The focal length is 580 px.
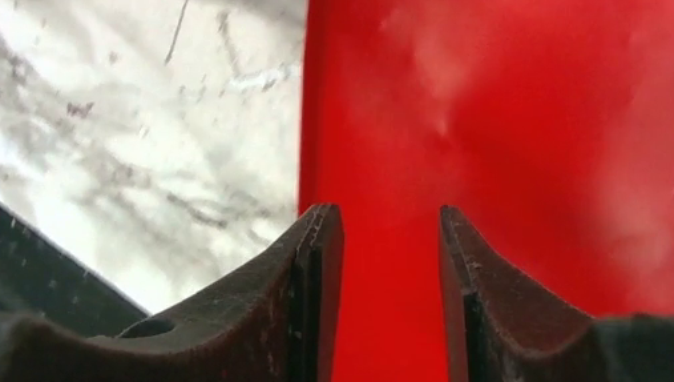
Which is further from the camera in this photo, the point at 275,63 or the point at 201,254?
the point at 201,254

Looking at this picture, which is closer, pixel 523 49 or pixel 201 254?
pixel 523 49

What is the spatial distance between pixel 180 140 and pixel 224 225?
41mm

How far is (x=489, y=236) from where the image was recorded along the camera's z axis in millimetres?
216

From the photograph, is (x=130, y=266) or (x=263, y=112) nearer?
(x=263, y=112)

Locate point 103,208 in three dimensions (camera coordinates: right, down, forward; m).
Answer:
(-0.108, 0.007, 0.286)

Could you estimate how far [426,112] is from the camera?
207 millimetres

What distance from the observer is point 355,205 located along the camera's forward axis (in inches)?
9.15

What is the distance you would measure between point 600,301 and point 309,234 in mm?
141

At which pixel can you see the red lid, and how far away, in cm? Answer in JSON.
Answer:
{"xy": [640, 61], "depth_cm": 17.4}

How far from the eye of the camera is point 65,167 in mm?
285

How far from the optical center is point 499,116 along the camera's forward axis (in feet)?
0.65

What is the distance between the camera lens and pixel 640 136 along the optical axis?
0.598ft

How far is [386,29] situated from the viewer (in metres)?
0.20

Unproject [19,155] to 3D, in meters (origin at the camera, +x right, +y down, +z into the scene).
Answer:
(-0.150, -0.018, 0.293)

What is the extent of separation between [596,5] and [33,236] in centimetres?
28.3

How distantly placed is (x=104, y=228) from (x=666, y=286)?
0.809ft

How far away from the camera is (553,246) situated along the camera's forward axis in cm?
20.8
